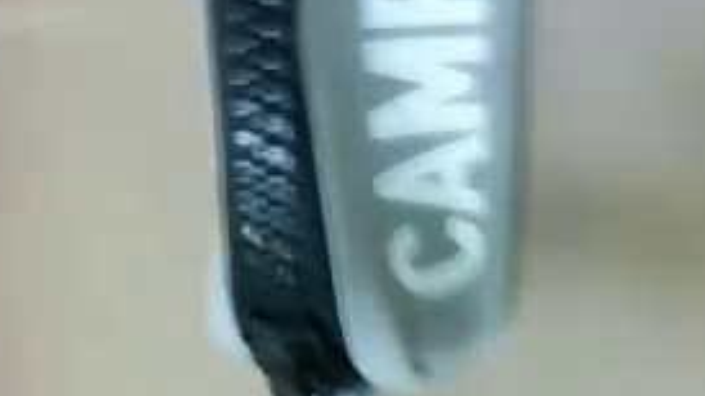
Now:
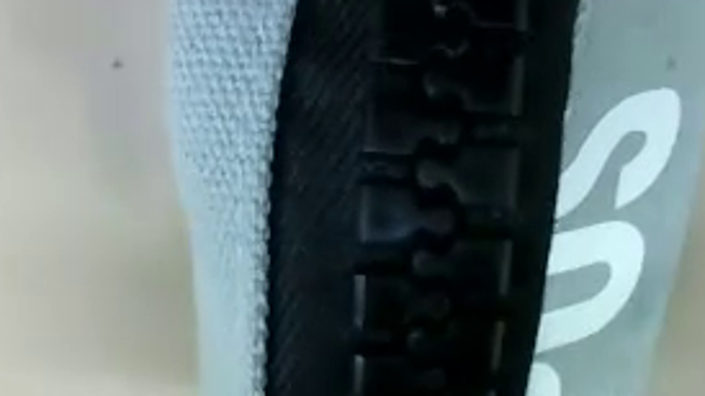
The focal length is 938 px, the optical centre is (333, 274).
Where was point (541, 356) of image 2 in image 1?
out of view
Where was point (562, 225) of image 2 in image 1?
out of view
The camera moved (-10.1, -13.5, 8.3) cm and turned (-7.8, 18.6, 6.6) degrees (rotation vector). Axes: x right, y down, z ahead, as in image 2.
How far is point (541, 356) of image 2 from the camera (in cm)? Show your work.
Match in image 1: out of view, so can't triangulate
Depth by eye ≈ 14.5 cm
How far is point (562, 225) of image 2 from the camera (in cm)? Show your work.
Match in image 1: out of view, so can't triangulate
Depth by eye ≈ 13.1 cm
